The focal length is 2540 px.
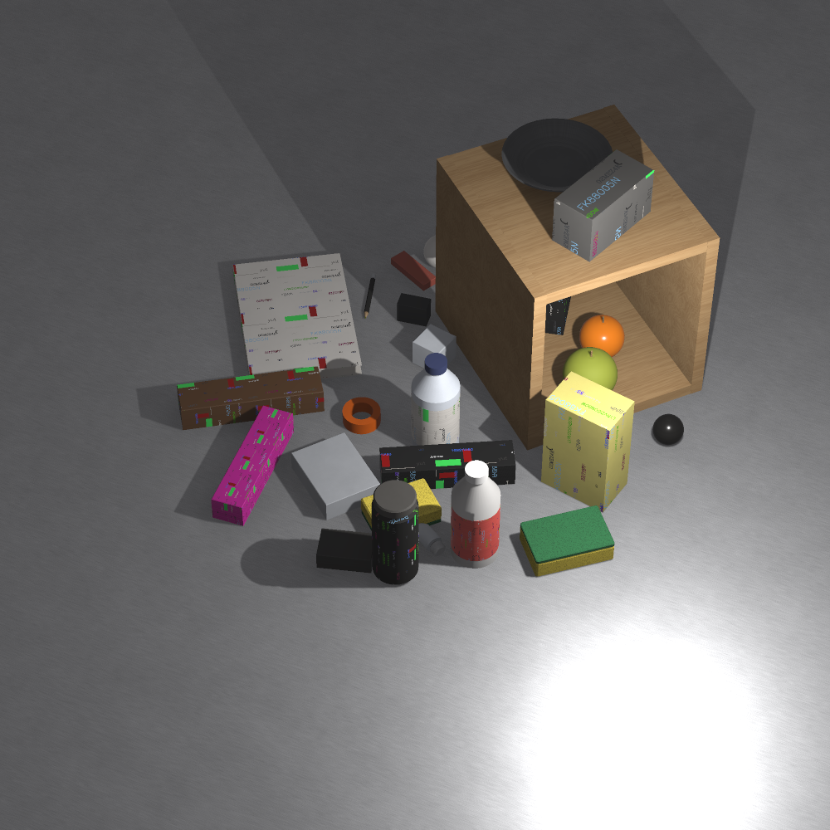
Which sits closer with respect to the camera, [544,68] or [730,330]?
[730,330]

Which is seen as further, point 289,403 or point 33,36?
point 33,36

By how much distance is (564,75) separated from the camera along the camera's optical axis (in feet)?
13.18

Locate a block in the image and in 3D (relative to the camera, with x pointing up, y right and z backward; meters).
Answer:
(413,310), at (0.150, -0.002, -3.617)

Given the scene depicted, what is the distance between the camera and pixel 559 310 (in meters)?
3.56

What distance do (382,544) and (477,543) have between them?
0.13 m

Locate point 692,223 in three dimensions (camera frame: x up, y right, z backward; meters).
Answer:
(0.253, 0.367, -3.356)

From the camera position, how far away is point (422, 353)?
11.666ft

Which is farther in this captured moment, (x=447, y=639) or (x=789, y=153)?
(x=789, y=153)

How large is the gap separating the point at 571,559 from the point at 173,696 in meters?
0.55

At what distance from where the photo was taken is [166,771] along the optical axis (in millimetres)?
3110

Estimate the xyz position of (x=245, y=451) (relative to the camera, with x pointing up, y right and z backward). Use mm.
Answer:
(-50, -229, -3418)

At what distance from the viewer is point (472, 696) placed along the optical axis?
318.7 centimetres

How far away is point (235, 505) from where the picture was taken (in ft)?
11.00

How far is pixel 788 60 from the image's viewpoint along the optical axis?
4.04m

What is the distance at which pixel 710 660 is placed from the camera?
3.23m

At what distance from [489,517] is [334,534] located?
0.709 ft

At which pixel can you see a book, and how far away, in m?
(297, 316), 3.621 m

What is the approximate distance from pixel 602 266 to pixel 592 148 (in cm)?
22.0
